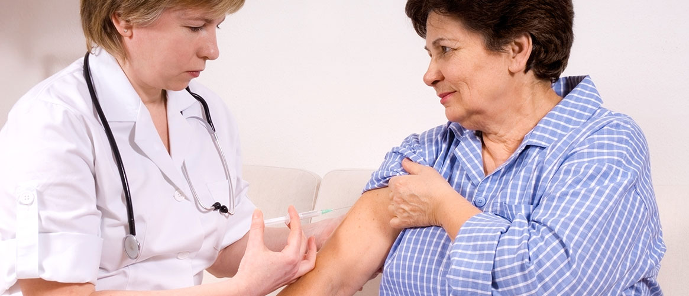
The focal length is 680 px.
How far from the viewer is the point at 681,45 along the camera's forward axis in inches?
73.2

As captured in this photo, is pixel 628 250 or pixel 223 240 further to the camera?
pixel 223 240

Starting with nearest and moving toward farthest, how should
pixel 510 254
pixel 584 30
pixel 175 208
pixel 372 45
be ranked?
pixel 510 254 < pixel 175 208 < pixel 584 30 < pixel 372 45

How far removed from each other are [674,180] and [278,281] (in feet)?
3.82

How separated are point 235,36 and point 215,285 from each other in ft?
4.51

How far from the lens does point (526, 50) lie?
4.84 ft

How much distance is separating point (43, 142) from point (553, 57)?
1085mm

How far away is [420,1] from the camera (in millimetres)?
1579

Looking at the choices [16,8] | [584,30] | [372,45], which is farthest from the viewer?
[16,8]

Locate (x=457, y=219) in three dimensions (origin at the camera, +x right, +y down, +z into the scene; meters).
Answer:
(0.23, 0.15, 1.39)

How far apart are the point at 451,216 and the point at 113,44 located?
846 mm

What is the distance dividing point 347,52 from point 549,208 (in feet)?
4.03

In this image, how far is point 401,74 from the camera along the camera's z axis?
230 cm

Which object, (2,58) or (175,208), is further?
(2,58)

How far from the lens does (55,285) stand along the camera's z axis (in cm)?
135

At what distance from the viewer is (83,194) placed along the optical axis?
137cm

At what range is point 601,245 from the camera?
128cm

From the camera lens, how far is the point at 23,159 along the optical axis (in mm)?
1317

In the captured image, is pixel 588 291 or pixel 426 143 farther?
pixel 426 143

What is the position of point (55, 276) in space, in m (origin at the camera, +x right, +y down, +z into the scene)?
(-0.56, 0.25, 1.32)

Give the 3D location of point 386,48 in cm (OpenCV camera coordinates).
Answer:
(14, -34, 232)

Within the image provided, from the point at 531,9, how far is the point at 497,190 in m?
0.40

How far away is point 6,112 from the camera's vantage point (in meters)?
3.21
